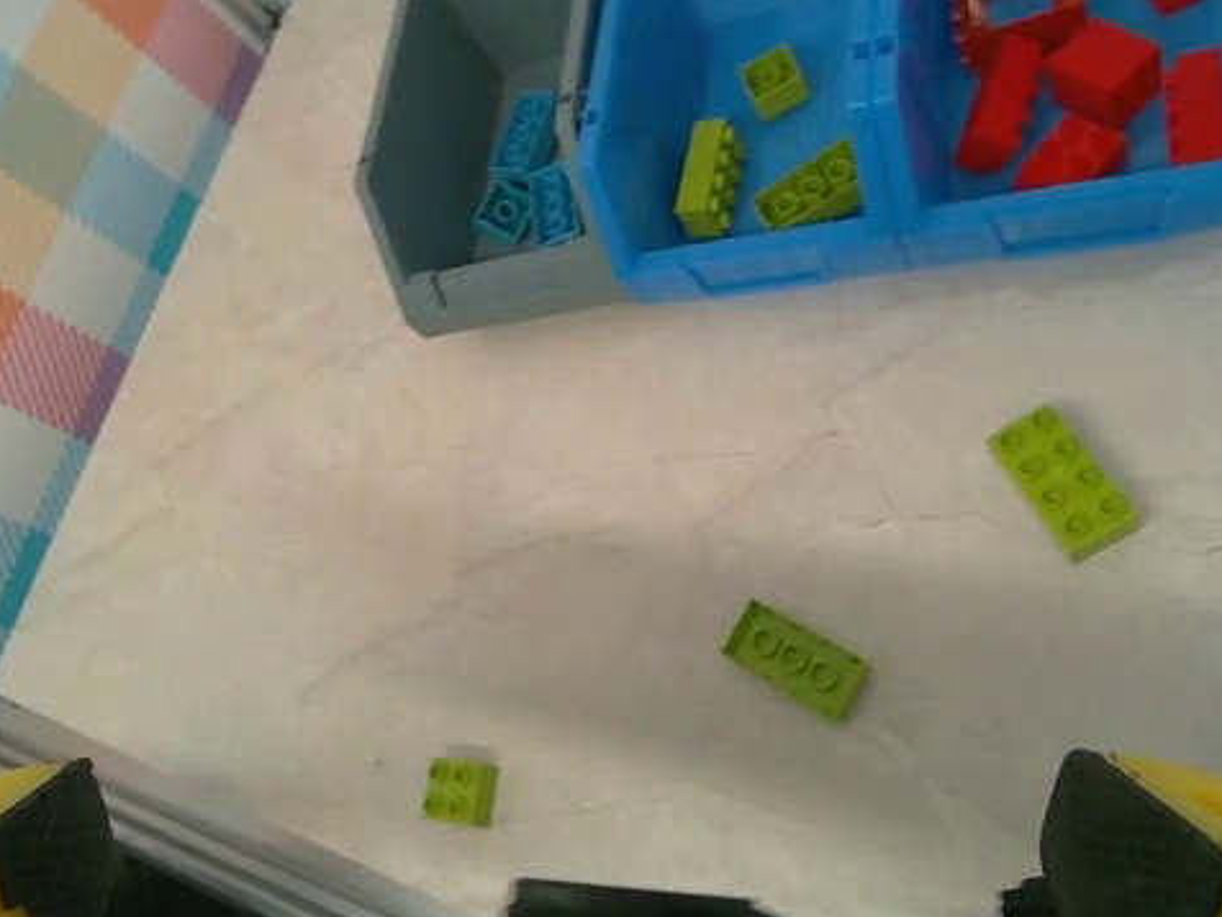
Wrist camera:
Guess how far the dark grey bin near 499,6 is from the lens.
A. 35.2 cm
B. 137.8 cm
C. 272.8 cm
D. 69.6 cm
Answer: D
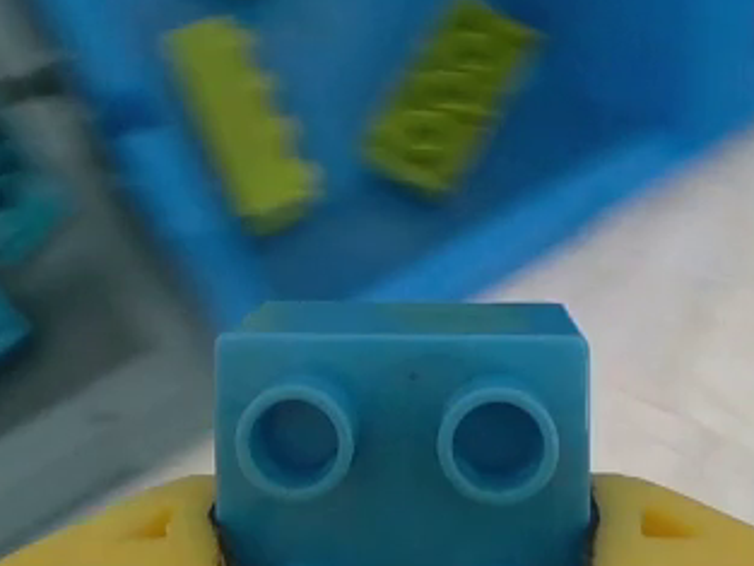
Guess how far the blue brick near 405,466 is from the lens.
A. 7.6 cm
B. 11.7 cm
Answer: A
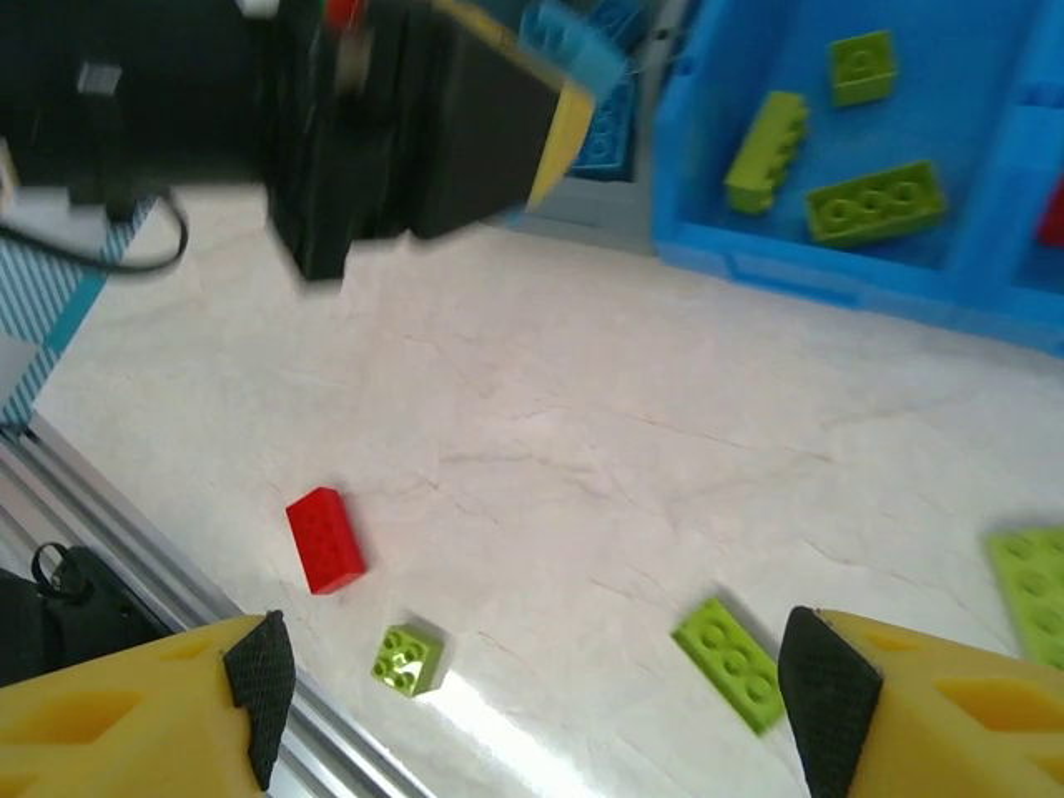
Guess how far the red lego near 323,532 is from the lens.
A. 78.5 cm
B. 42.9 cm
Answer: B
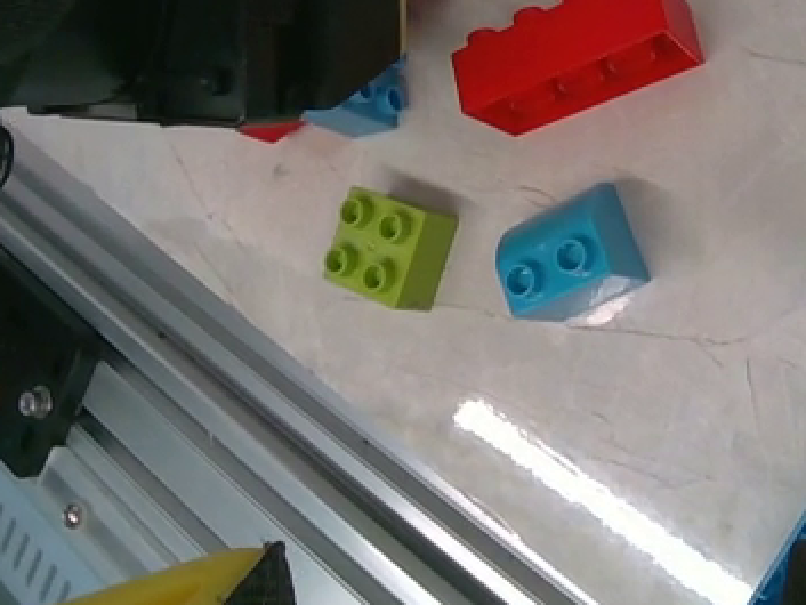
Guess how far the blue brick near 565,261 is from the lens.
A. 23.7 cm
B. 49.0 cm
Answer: A
